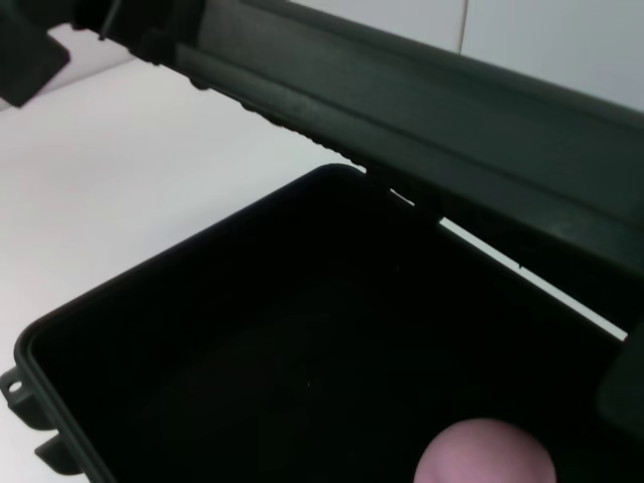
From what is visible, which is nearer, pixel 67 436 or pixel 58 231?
pixel 67 436

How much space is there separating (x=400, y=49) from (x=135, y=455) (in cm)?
27.2

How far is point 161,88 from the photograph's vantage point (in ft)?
1.812

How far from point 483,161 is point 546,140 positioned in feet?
0.039

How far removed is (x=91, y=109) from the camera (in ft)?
1.750

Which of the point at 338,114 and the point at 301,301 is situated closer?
the point at 338,114

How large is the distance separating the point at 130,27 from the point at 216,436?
0.229 meters

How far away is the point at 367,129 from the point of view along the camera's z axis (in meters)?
0.136

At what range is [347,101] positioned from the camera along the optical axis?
0.460 feet

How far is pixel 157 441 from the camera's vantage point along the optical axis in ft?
1.096

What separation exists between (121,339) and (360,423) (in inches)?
5.27

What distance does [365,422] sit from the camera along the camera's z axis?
0.340 m

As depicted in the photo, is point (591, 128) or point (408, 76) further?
point (408, 76)

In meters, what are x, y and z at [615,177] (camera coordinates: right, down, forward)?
(0.052, -0.010, 0.107)

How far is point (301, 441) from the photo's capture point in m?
0.333

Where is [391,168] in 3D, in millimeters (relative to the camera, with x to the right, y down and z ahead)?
(18, -14, 132)

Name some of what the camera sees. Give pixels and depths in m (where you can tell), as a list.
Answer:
- box (172, 257): 0.312 m
- peach (485, 454)

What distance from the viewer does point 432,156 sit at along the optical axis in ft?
0.415
